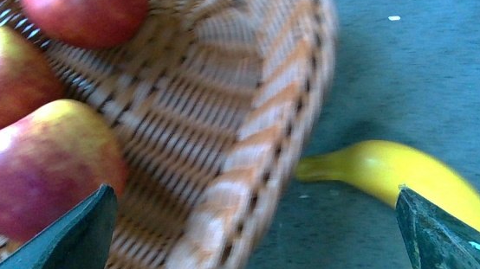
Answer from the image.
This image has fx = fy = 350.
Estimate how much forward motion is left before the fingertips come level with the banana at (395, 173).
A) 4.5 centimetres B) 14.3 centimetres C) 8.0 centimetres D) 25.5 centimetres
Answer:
C) 8.0 centimetres
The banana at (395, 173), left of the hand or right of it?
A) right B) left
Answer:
A) right
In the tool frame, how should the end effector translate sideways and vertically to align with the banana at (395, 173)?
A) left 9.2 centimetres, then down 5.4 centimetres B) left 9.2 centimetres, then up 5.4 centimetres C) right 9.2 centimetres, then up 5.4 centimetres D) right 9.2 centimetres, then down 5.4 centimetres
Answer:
D) right 9.2 centimetres, then down 5.4 centimetres
